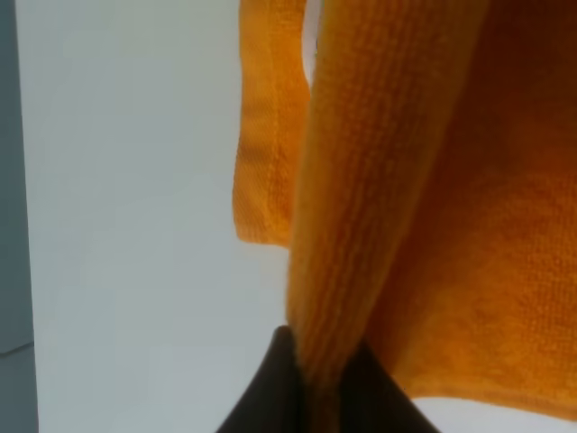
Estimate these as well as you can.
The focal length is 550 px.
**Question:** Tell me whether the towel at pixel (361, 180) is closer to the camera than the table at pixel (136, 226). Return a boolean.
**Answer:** true

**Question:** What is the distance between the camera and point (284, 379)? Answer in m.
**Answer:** Point (284, 379) has a depth from the camera of 0.096 m.

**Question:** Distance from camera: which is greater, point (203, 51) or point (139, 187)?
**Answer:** Out of point (203, 51) and point (139, 187), the one further from the camera is point (139, 187).

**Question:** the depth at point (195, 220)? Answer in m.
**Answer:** The camera sees point (195, 220) at a depth of 0.271 m.

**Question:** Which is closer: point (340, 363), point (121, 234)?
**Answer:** Between point (121, 234) and point (340, 363), the nearer to the camera turns out to be point (340, 363).

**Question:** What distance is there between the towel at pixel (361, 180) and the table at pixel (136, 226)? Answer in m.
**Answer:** The straight-line distance between the towel at pixel (361, 180) and the table at pixel (136, 226) is 0.213 m.

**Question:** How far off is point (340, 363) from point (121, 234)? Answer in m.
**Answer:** Point (121, 234) and point (340, 363) sit about 0.224 m from each other.

